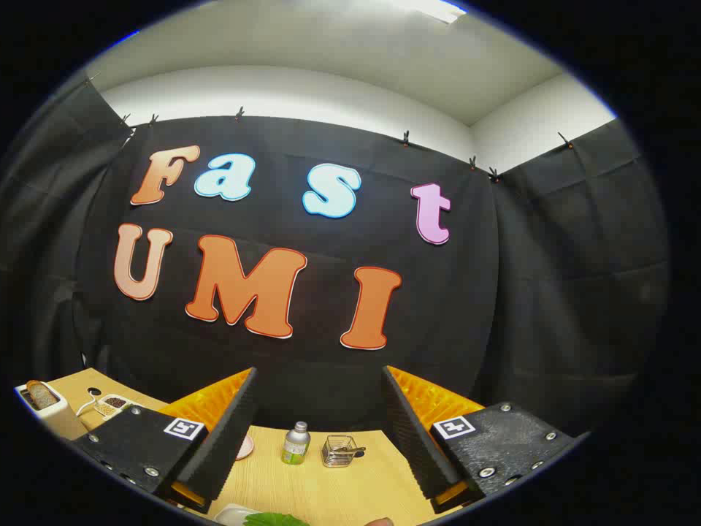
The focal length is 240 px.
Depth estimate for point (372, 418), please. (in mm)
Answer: That's 670 mm.
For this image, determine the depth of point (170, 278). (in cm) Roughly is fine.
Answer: 64 cm from the camera.
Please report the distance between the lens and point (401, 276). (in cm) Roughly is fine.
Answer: Somewhere near 79 cm.
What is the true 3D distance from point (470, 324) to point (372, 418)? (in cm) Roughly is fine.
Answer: 53 cm
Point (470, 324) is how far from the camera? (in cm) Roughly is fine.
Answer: It's 81 cm away.
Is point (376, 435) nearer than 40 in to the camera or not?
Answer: Yes
